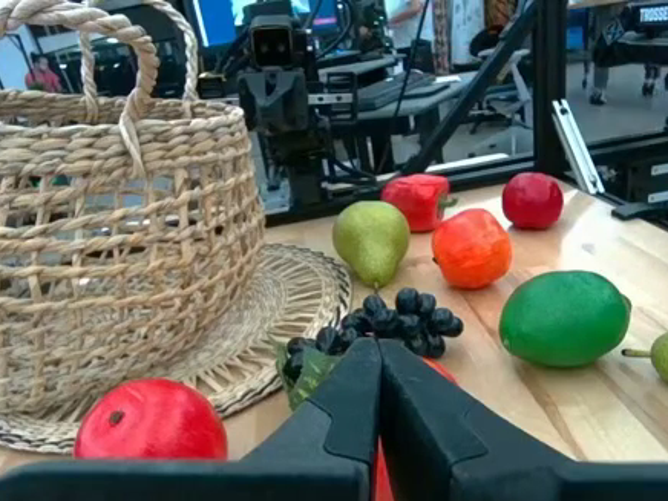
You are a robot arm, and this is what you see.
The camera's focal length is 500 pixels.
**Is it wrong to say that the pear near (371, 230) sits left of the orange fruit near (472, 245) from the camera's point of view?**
No.

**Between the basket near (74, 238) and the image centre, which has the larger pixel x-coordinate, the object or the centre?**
The centre.

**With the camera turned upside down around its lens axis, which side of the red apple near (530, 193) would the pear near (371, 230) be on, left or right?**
Right.

